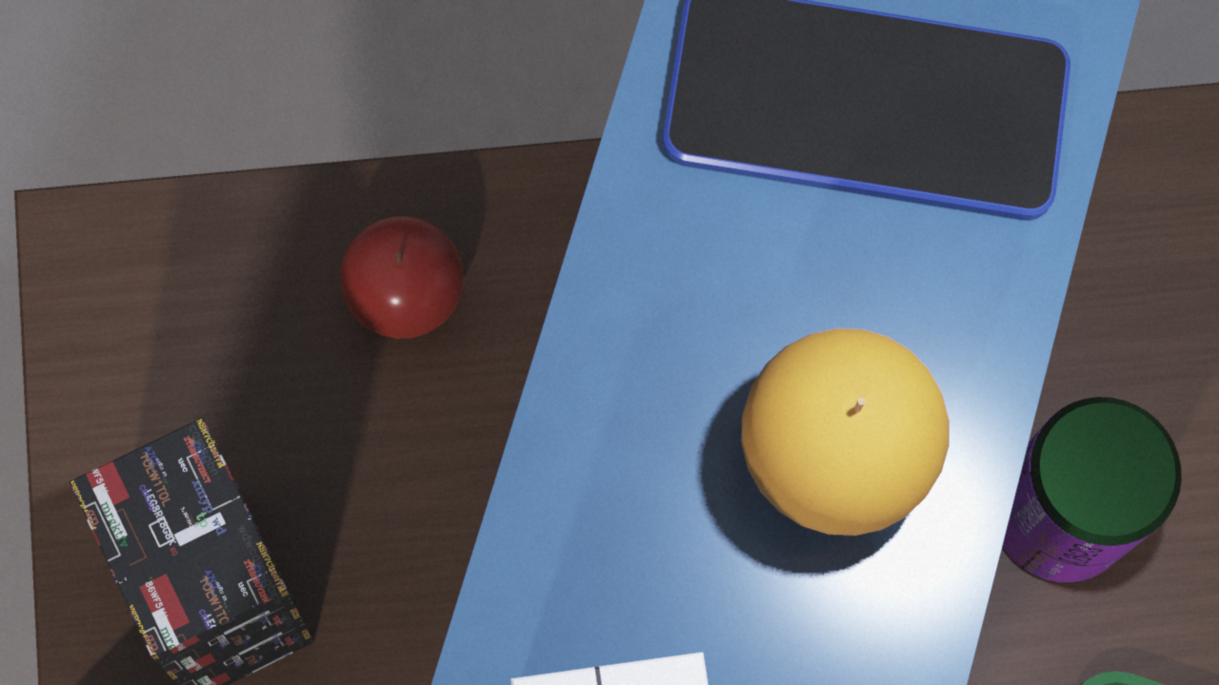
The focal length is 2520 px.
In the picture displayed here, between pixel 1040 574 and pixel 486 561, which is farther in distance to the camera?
pixel 1040 574

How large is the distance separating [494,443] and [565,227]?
12.5cm

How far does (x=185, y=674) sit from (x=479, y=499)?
191mm

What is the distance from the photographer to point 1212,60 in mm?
2360

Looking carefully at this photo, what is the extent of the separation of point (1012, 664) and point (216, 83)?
1.233 m

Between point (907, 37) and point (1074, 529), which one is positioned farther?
point (1074, 529)

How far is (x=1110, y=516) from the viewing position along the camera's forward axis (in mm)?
1213

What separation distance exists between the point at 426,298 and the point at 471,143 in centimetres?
103.5

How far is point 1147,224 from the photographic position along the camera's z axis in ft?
4.495

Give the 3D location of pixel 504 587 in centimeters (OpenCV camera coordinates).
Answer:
(-3.7, 8.6, 89.0)

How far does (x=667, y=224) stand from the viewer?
3.044 ft

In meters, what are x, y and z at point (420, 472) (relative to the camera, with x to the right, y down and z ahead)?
(-0.099, 0.068, 1.319)

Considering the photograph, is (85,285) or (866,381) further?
(85,285)

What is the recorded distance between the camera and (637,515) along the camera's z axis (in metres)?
0.899

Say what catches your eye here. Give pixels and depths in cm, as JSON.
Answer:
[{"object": "box", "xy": [190, 559], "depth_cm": 114.3}, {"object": "phone", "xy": [869, 104], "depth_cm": 93.4}]

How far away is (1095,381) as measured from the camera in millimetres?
1345

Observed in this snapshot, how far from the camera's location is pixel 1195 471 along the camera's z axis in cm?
133.4

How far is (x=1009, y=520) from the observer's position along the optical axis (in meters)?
1.282
